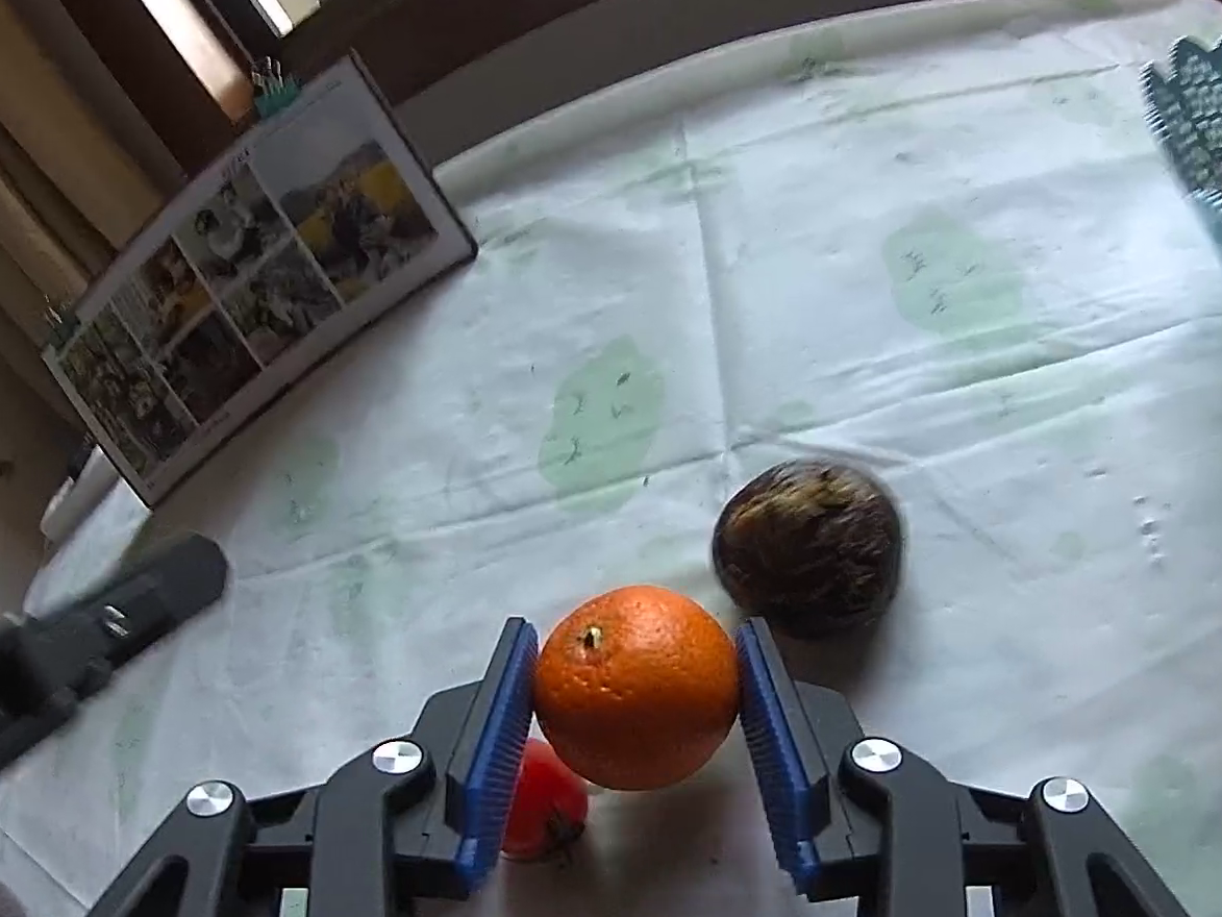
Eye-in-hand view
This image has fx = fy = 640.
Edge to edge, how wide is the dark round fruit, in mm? 40 millimetres
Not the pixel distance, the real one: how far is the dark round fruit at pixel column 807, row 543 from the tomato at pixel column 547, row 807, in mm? 74 millimetres
